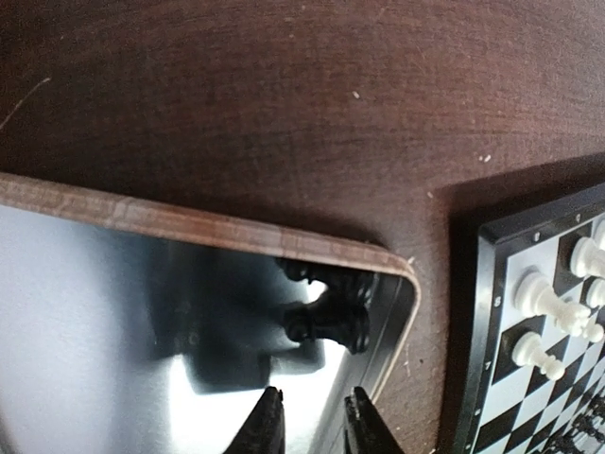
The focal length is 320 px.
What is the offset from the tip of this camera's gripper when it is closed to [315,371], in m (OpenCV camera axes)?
(0.000, -0.005, 0.013)

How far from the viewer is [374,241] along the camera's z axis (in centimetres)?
9.8

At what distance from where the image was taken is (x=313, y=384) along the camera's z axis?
0.353 ft

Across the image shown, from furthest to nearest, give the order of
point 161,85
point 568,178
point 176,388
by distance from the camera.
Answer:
point 568,178 → point 176,388 → point 161,85

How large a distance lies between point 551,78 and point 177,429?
0.695 ft

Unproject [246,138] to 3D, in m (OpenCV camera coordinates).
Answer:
(-0.017, -0.026, 0.080)

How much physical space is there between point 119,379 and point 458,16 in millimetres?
170

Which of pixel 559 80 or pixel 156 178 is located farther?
pixel 559 80

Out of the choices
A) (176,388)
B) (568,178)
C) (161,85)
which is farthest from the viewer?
(568,178)

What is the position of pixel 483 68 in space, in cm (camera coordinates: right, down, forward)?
(6.1, -5.9, 9.1)

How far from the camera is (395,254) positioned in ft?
0.332

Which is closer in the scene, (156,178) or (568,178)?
(156,178)

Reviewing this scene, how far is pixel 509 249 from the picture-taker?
93 millimetres

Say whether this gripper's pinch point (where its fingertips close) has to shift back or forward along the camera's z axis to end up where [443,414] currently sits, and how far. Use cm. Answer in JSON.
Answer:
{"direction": "forward", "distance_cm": 4.1}

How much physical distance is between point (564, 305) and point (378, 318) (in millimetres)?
68

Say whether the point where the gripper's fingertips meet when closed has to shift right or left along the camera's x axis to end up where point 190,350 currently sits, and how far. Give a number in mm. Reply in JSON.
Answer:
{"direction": "left", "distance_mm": 39}

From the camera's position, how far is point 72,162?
0.226ft

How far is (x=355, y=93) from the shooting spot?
0.275ft

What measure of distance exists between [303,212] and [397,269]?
0.032 m

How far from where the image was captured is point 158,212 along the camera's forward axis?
7.1 cm

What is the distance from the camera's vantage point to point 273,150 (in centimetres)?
8.3

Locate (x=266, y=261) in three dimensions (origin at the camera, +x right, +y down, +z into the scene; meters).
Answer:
(-0.013, 0.007, 0.090)

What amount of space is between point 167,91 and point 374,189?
0.065 m

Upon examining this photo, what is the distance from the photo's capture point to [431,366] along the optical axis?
0.122m

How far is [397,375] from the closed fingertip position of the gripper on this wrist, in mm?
42

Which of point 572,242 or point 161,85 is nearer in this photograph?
point 161,85

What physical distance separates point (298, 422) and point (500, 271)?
0.095 m
